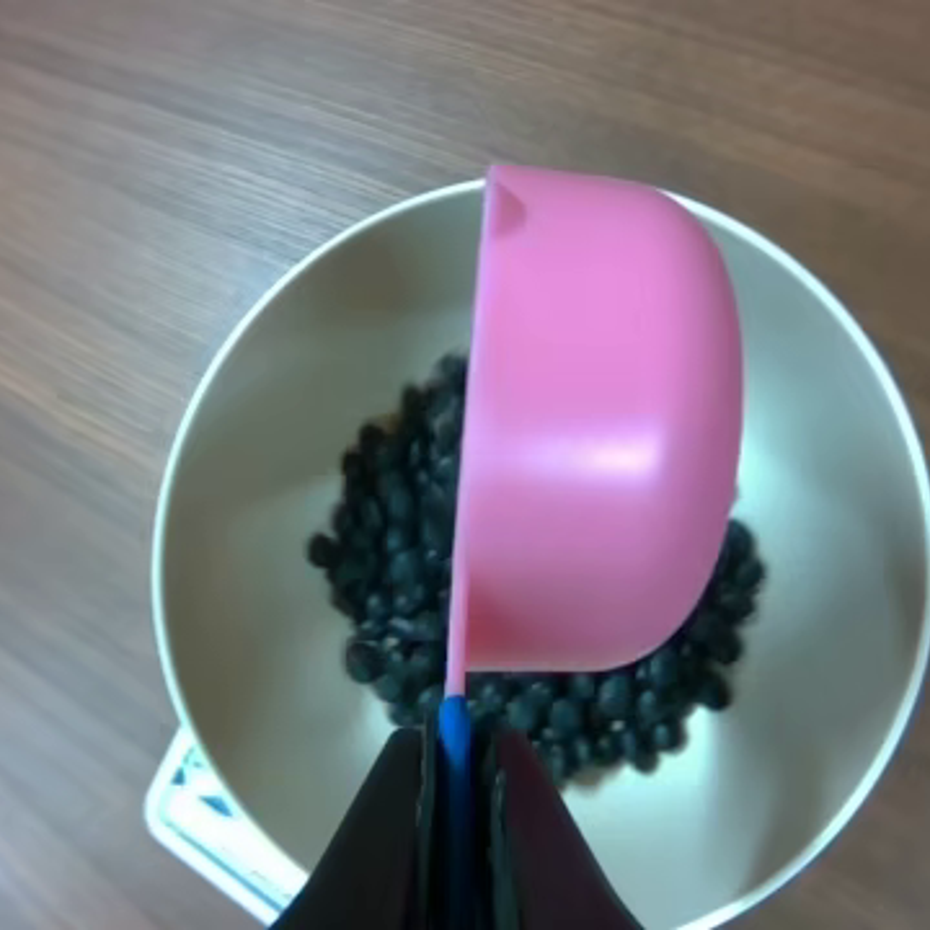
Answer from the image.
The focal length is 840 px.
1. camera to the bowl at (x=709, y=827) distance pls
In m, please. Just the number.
0.184
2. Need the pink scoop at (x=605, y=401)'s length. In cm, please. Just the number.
5.9
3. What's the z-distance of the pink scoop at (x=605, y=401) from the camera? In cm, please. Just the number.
8.8
